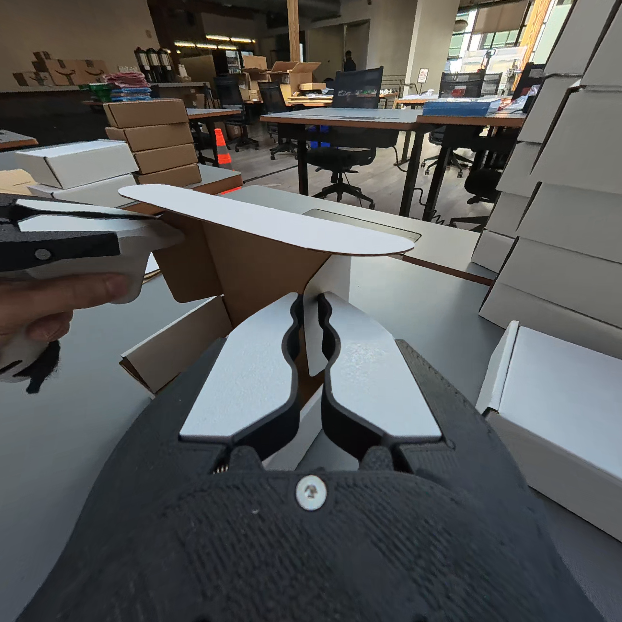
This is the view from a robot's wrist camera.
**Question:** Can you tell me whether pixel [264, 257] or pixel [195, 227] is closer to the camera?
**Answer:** Pixel [264, 257]

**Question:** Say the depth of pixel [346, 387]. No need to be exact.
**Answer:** 0.08 metres

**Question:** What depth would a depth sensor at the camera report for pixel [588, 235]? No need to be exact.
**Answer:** 0.21 metres

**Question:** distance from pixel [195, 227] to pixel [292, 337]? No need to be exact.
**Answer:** 0.16 metres

